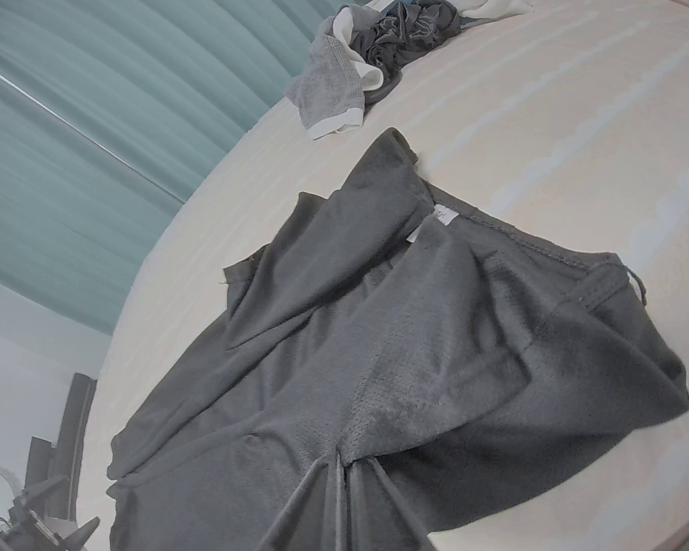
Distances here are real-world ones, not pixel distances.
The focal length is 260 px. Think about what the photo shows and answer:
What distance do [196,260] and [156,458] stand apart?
35.8 centimetres

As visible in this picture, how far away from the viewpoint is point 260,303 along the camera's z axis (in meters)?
0.215

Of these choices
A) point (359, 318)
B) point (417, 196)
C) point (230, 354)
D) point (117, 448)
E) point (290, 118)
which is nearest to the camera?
point (359, 318)

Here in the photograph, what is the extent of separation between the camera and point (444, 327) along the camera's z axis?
108mm

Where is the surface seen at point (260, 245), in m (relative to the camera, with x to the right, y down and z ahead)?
(-0.100, -0.038, 0.310)

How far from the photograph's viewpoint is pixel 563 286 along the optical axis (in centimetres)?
9.5

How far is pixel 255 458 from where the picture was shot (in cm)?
14.3

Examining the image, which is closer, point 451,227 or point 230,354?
point 451,227

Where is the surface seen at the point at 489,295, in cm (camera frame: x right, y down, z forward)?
(6.6, 0.7, 11.1)

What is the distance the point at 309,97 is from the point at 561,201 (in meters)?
0.381

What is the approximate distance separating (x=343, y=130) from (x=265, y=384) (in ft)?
1.094

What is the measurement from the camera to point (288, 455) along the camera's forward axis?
0.128 meters

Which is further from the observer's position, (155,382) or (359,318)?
(155,382)

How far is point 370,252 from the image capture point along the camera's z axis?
168 mm

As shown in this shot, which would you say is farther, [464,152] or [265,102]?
[265,102]

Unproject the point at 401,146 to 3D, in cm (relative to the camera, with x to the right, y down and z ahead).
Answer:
(4.5, -10.2, 20.0)

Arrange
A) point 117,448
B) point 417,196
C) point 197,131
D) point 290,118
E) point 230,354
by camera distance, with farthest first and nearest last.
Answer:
point 197,131
point 290,118
point 117,448
point 230,354
point 417,196

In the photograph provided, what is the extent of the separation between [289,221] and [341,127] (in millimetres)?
192

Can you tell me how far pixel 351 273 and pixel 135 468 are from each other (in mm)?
373

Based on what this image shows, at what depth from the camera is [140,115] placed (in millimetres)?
1132

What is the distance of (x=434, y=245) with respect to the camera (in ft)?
0.451

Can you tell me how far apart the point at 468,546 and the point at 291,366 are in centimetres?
15.0

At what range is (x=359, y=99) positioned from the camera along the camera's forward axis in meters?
0.328
